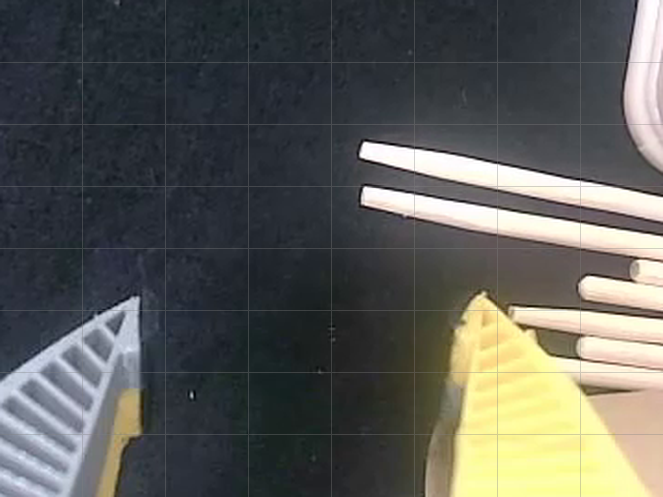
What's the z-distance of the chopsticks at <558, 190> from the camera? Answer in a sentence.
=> It's about 19.4 centimeters away.
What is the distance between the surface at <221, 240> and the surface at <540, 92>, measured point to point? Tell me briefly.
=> Just about 8.1 centimeters.
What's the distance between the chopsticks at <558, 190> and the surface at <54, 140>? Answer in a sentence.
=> I'd say 11.2 centimeters.
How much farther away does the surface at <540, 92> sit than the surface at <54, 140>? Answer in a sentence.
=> The surface at <540, 92> sits 2.6 centimeters further back.
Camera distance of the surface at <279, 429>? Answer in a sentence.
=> The camera is 17.8 centimeters from the surface at <279, 429>.
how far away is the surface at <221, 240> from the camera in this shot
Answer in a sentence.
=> The surface at <221, 240> sits about 17.5 centimeters away.
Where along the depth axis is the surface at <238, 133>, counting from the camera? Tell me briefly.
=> Depth: 17.8 centimeters.
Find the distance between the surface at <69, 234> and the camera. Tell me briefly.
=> About 16.9 centimeters.
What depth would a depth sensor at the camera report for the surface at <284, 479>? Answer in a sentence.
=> The depth is 17.9 centimeters.
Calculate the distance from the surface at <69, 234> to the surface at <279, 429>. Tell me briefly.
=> Somewhere around 6.0 centimeters.
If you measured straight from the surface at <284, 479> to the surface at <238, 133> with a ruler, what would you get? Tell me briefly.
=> About 7.4 centimeters apart.
